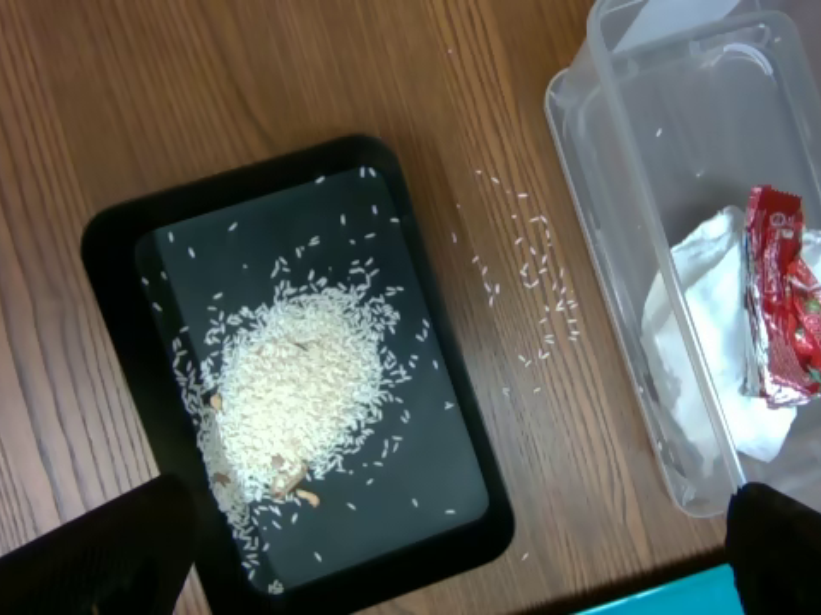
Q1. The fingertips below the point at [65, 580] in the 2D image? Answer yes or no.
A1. No.

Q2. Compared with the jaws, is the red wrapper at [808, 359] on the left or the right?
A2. Right.

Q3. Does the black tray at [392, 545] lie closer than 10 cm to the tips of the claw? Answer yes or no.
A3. No.

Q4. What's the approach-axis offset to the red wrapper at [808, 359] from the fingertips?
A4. Roughly 216 mm.

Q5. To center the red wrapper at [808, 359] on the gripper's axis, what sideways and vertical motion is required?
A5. Right 207 mm, then down 102 mm.

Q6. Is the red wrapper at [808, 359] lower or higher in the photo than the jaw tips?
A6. Higher.

